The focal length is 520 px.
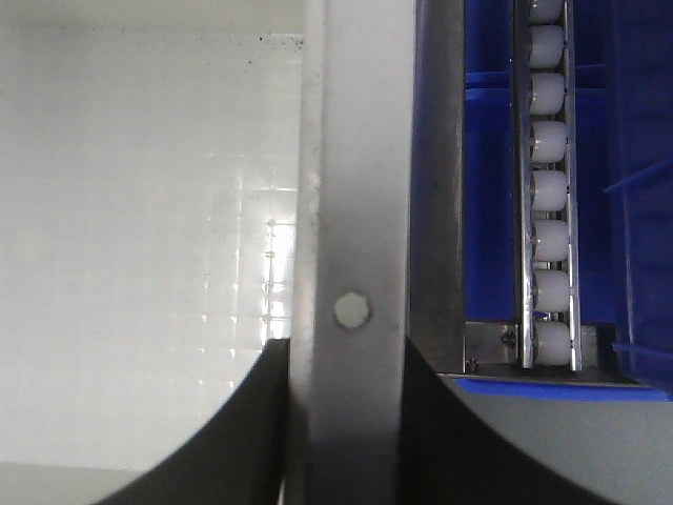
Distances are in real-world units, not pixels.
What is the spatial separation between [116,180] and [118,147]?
1.9 centimetres

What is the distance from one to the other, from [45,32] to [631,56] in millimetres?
382

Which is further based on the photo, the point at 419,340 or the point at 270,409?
the point at 419,340

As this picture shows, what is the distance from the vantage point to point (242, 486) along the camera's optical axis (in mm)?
67

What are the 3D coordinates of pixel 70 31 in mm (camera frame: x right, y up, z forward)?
(-164, 126, 324)

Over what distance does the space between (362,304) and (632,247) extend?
307 mm

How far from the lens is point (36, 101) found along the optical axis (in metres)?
0.32

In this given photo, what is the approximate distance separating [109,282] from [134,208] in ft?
0.14

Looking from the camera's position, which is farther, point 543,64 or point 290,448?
point 543,64

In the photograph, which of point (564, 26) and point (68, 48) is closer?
point (68, 48)

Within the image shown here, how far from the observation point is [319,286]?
0.270 ft

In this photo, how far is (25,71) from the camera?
0.33 meters

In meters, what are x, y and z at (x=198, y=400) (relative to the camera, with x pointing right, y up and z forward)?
(-0.083, -0.099, 0.314)

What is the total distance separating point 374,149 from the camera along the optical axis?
0.08 metres

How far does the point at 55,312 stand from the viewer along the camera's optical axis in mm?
302

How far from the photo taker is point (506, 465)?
0.07 metres

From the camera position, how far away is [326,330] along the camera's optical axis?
0.08 metres
